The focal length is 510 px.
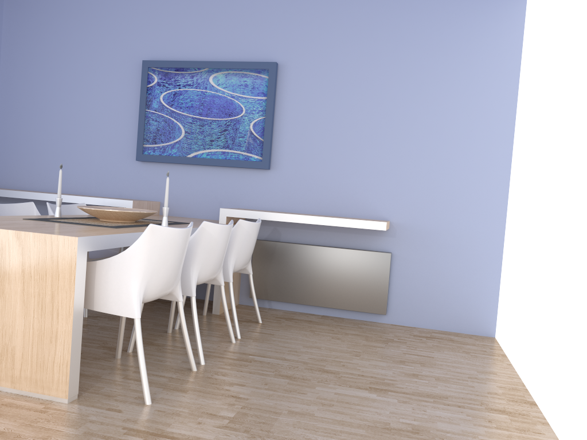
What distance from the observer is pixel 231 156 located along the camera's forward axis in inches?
173

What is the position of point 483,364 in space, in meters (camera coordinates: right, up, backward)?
(1.21, -0.92, -3.24)

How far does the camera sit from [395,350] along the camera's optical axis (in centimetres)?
340

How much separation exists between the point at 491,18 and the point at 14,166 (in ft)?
14.8

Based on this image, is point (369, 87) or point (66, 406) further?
point (369, 87)

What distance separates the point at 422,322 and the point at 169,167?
2575 millimetres

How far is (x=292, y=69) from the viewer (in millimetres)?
4314

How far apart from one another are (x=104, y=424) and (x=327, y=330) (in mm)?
2026

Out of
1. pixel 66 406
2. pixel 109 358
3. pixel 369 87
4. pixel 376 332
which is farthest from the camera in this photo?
pixel 369 87

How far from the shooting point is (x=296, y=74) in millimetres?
4306

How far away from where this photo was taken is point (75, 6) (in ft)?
15.7

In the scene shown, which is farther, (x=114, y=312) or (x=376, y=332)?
(x=376, y=332)

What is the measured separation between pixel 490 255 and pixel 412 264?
60cm

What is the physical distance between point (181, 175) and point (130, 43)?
1315mm

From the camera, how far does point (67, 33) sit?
482 cm

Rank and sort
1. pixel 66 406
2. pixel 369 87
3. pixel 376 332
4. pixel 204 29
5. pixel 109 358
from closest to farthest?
pixel 66 406 → pixel 109 358 → pixel 376 332 → pixel 369 87 → pixel 204 29

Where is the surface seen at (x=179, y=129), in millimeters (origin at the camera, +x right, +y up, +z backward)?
(-1005, 803, -4491)

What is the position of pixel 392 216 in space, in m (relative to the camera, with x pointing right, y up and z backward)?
(0.81, 0.03, -4.14)

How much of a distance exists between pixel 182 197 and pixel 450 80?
2486mm

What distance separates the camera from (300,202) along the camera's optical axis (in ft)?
14.2

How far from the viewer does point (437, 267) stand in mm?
4064

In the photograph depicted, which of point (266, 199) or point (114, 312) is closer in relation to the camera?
point (114, 312)

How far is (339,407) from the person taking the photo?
2372mm
